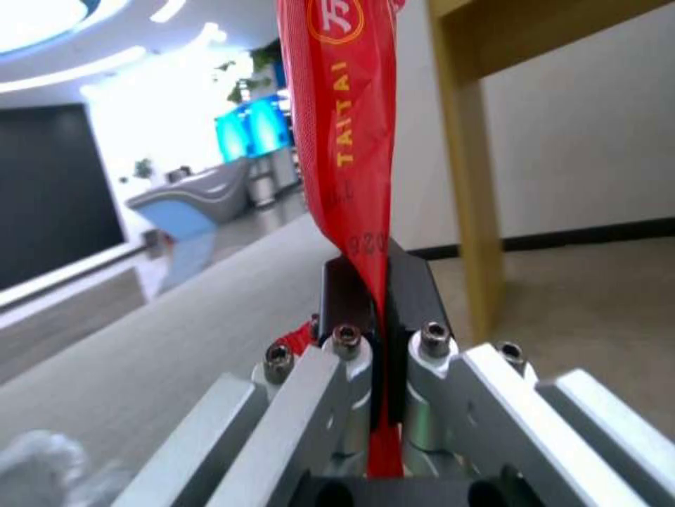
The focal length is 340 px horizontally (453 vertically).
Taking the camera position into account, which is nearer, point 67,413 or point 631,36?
point 631,36

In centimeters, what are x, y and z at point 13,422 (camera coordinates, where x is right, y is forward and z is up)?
(-152.4, 157.7, -59.3)

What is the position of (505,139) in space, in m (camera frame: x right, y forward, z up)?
(0.678, 1.380, 0.350)

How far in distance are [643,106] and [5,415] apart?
2.919m

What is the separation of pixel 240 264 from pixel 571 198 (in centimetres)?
249.2

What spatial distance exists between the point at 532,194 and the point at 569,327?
57.9cm

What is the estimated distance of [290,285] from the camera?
2.038 metres

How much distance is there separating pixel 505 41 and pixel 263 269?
200.0 cm

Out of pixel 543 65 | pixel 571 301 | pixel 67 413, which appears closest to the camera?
pixel 571 301

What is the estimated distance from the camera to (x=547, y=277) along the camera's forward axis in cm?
116.4

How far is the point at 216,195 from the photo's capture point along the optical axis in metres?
6.140

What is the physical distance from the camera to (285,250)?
2890 millimetres

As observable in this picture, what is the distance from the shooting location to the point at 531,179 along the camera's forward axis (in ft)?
4.441

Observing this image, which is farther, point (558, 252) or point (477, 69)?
point (558, 252)

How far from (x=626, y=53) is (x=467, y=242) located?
0.811 meters

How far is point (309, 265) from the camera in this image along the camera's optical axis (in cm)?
226.5

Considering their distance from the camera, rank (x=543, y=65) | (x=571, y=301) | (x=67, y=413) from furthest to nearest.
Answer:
(x=67, y=413), (x=543, y=65), (x=571, y=301)

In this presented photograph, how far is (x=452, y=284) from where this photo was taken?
4.388 feet

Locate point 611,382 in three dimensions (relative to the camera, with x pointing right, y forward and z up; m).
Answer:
(0.583, 0.721, -0.207)

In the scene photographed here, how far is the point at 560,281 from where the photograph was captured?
112.1cm

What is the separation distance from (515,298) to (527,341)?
233 mm

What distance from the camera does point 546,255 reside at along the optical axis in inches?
51.35

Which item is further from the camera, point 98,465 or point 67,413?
point 67,413
